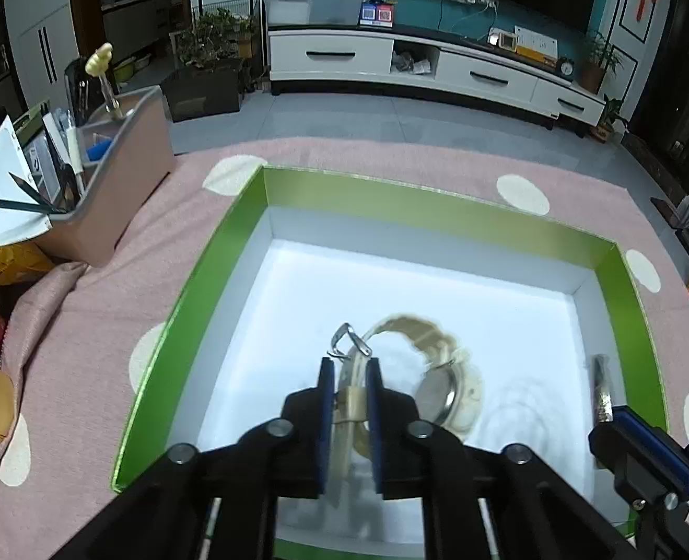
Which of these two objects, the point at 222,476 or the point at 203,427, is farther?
the point at 203,427

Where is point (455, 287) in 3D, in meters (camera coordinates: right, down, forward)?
(0.085, 0.005, 0.238)

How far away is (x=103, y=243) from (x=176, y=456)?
0.256 metres

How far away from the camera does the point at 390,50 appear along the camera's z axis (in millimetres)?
1273

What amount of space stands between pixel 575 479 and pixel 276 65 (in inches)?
69.16

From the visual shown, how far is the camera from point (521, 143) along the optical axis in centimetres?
138.1

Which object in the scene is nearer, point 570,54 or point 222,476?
point 222,476

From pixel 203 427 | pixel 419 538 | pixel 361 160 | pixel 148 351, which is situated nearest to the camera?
pixel 419 538

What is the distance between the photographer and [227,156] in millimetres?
330

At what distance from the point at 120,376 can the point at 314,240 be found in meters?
0.181

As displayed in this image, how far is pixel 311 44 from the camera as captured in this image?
4.054 feet

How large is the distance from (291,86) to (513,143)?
1188 millimetres

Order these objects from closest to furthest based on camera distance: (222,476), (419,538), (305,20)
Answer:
1. (222,476)
2. (419,538)
3. (305,20)

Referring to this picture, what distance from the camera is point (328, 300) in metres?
0.227

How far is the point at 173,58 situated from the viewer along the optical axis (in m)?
2.291

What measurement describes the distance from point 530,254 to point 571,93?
6.481ft

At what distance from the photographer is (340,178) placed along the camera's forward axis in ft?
0.657

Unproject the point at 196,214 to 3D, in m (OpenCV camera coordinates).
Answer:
(-0.140, -0.062, 0.275)

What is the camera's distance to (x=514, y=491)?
0.051 metres

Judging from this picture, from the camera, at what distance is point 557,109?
142.9 cm

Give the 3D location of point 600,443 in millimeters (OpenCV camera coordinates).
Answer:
(103, 66, 86)

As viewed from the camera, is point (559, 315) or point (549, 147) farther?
point (549, 147)

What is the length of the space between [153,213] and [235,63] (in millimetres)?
1440
